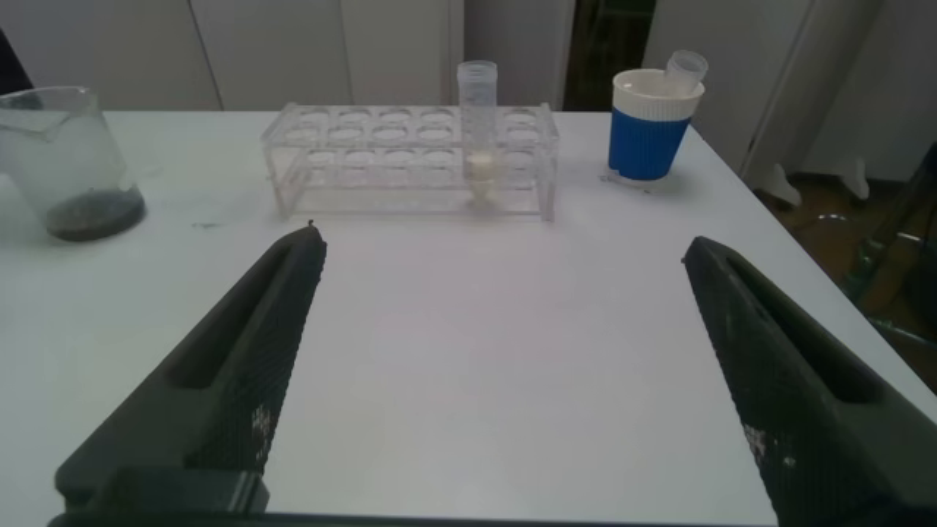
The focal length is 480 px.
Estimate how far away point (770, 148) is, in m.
1.572
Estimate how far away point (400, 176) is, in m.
0.424
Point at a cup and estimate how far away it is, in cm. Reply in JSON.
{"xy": [652, 111], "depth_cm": 40.5}
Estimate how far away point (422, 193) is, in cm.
43.2
